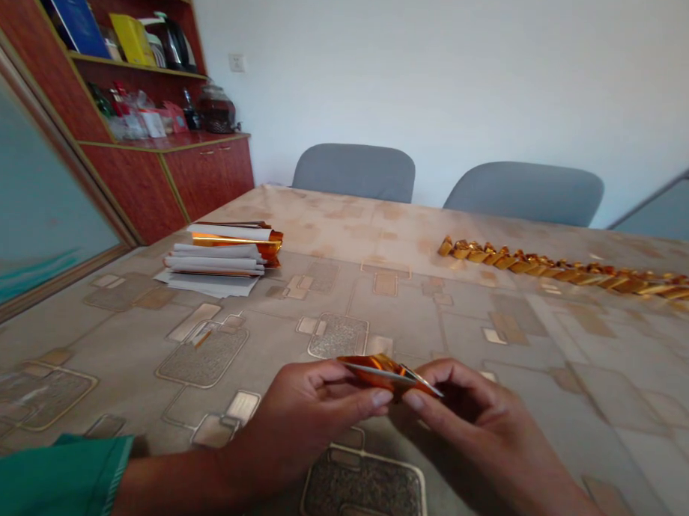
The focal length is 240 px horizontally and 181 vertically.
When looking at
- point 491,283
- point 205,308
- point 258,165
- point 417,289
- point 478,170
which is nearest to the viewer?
point 205,308

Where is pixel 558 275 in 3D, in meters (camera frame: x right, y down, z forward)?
(0.395, 0.042, 0.472)

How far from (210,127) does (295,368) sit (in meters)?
1.865

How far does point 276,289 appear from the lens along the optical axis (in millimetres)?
349

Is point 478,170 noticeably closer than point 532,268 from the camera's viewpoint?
No

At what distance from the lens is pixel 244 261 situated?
32.3 centimetres

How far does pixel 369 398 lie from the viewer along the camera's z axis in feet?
0.585

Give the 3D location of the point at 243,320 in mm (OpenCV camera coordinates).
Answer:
(-130, 106, 296)

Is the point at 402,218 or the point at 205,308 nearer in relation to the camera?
the point at 205,308

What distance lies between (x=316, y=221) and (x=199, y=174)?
1.055 m

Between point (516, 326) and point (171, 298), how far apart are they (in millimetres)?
480

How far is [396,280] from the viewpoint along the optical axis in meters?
0.406

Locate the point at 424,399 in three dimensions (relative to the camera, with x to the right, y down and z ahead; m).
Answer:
(0.059, 0.140, 0.186)

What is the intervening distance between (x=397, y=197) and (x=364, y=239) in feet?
1.293

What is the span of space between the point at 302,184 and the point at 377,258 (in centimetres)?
51.5

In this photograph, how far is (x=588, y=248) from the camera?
60.9cm

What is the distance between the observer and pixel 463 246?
489 mm

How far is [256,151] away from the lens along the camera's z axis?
1762mm

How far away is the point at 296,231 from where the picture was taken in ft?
1.653

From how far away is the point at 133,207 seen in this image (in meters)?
1.178

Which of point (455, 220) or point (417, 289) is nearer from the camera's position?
point (417, 289)

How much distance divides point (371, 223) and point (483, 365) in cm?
41.5

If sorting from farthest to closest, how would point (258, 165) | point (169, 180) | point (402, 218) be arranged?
point (258, 165), point (169, 180), point (402, 218)
